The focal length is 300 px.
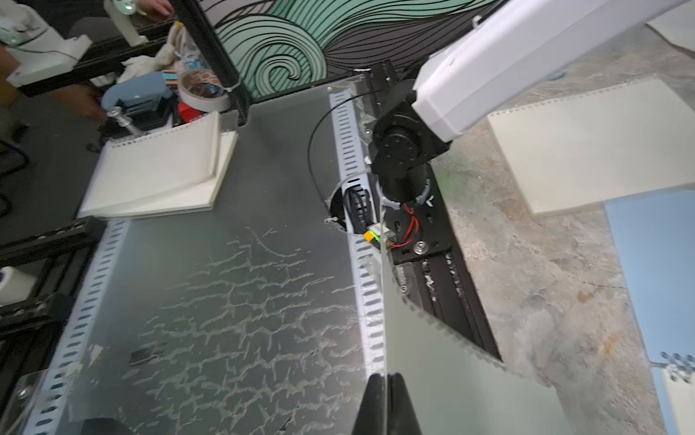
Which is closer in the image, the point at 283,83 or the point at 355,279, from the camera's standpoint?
the point at 355,279

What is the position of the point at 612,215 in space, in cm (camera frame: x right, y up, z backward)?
(31.0, 0.2, -31.4)

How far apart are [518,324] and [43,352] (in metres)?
0.56

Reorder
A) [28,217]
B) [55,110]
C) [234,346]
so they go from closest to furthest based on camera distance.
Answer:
[234,346] < [28,217] < [55,110]

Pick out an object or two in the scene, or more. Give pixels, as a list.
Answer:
- thin pale torn page [453, 390]

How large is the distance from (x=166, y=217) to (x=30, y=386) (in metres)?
0.23

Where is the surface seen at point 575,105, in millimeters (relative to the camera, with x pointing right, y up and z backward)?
(348, 159, -416)

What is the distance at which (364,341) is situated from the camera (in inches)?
12.15

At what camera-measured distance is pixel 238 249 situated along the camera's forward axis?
0.41 meters

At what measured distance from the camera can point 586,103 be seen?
1.363 feet

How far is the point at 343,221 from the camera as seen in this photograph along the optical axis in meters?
0.40

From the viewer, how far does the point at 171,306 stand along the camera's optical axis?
39.1cm

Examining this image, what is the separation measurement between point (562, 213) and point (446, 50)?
0.781ft

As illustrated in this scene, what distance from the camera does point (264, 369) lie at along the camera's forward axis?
0.32m

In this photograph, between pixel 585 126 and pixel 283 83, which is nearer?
pixel 585 126

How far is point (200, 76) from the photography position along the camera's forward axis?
586 mm

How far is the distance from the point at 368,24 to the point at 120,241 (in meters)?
0.52

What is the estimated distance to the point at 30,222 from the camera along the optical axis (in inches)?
21.46
